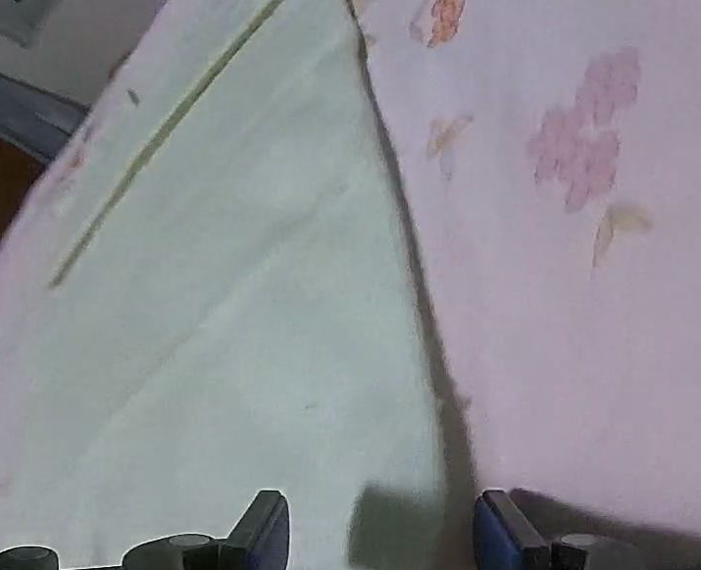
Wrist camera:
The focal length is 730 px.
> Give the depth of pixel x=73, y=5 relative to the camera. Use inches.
80.4
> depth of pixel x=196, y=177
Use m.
0.428
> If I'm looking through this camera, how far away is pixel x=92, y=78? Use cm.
219.5
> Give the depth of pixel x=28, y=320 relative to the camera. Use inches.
25.9
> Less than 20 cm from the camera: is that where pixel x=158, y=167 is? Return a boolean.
False
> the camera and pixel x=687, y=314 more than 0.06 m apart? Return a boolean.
True
